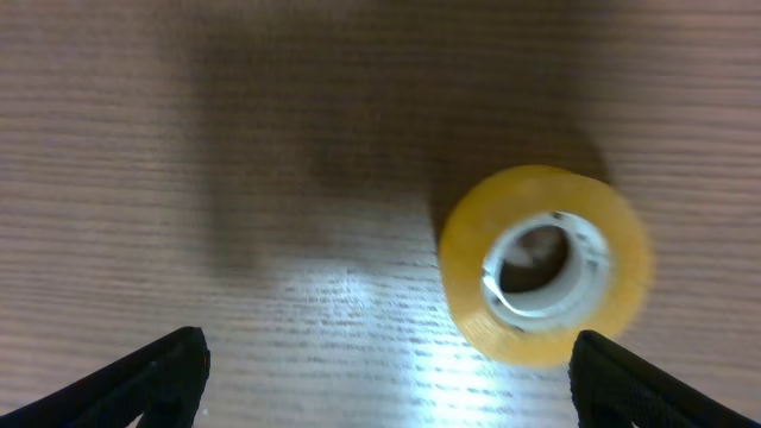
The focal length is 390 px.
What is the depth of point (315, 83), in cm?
11.0
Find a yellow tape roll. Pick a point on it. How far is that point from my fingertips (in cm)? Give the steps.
Where the fingertips would meet: pixel (379, 351), depth ≈ 9.5 cm
Yellow tape roll: pixel (521, 327), depth ≈ 11.0 cm
Forward = object depth - fingertip depth = 11.0 - 9.5 = 1.5 cm
Right of the fingertips ≈ 4.0 cm
Down from the fingertips ≈ -0.1 cm
Distance = √(forward² + right² + down²) = √(1.5² + 4.0² + (-0.1)²) = 4.3 cm
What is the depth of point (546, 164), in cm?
11.5
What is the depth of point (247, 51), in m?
0.109
